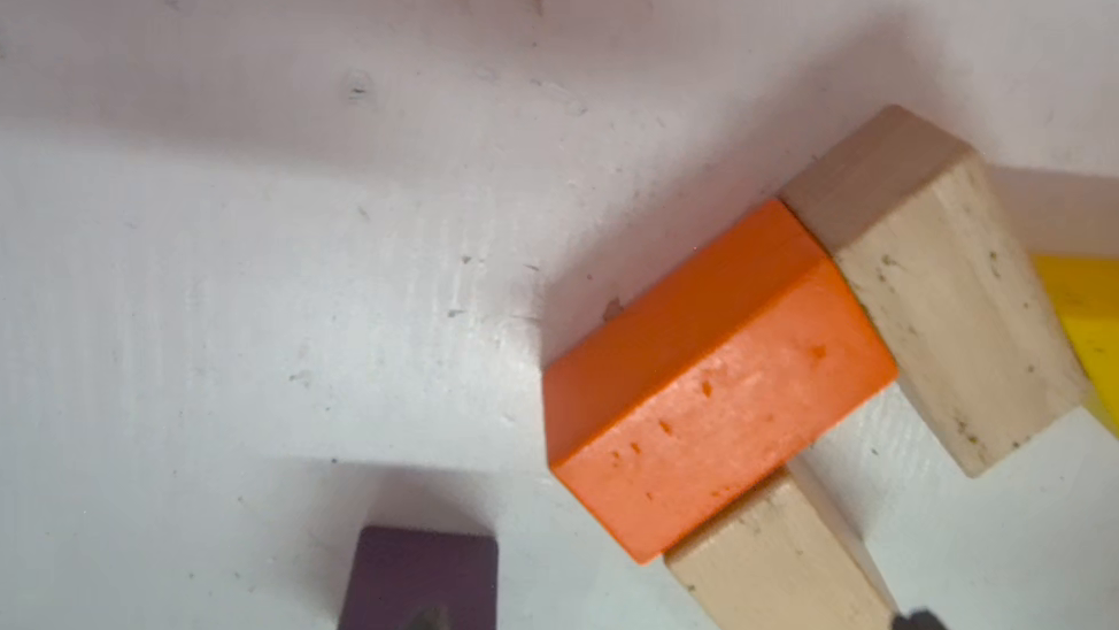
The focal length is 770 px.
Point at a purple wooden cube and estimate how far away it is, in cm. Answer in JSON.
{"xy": [419, 570], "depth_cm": 15.7}
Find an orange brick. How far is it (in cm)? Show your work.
Location: (687, 398)
Endpoints: (570, 488), (843, 280)
Span in pixels = √((843 - 570)² + (488 - 280)²) = 343 px
True span ≈ 5.8 cm
Distance = focal length × true span / span in pixels = 770 × 5.8 / 343 = 13.0 cm
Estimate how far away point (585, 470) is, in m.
0.134
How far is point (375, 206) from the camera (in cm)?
14.0
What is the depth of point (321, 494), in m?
0.159
